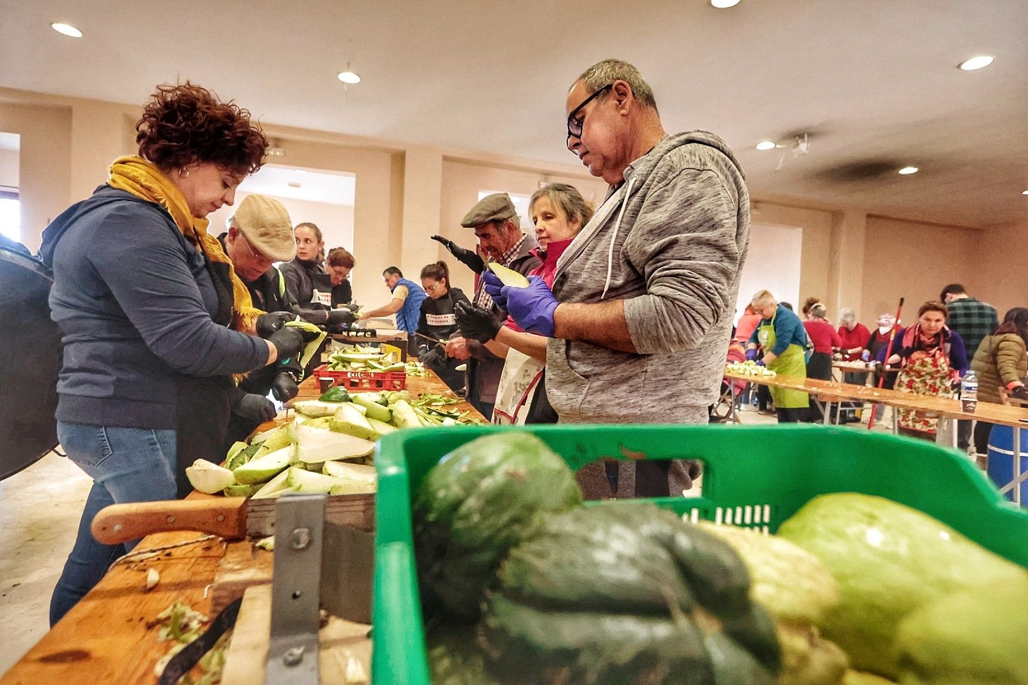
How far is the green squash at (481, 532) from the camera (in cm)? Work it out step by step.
Edge pixels: (562, 458), (425, 608)
True span ~ 15.8 cm
Apparent span = sqrt((562 - 425)**2 + (608 - 458)**2) = 203 px
Focal length ~ 500 px
Depth = focal length * true span / apparent span = 500 * 15.8 / 203 = 38.9 cm
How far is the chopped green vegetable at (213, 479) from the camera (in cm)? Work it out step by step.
Edge pixels: (187, 468), (232, 485)
True span ~ 10.7 cm
Apparent span = sqrt((232 - 187)**2 + (485 - 468)**2) = 48 px
Depth = focal length * true span / apparent span = 500 * 10.7 / 48 = 111.5 cm
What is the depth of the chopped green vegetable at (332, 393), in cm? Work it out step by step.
Edge pixels: (318, 397), (350, 397)
True span ~ 10.8 cm
Apparent span = 350 - 318 = 32 px
Depth = focal length * true span / apparent span = 500 * 10.8 / 32 = 168.8 cm
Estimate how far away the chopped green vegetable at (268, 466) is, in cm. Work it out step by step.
Edge pixels: (233, 475), (295, 452)
True span ~ 14.9 cm
Apparent span = sqrt((295 - 233)**2 + (475 - 452)**2) = 66 px
Depth = focal length * true span / apparent span = 500 * 14.9 / 66 = 112.9 cm
